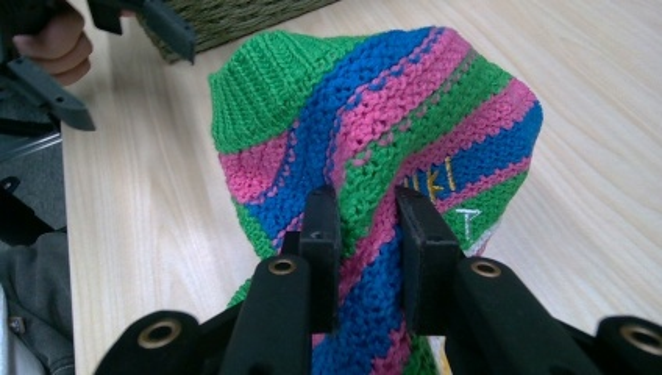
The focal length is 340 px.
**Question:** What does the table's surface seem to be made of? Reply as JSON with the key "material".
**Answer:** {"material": "light wood or wood-look laminate"}

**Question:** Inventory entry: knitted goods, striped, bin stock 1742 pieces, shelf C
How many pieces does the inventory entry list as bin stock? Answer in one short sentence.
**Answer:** The entry lists 1742 pieces as bin stock.

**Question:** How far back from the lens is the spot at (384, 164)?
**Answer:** 0.087 m.

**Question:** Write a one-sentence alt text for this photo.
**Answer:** Black gripper jaws close on a striped green, blue and pink knitted item lying on a pale table.

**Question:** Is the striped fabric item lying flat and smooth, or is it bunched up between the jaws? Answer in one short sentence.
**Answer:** It is bunched up into folds between the jaws.

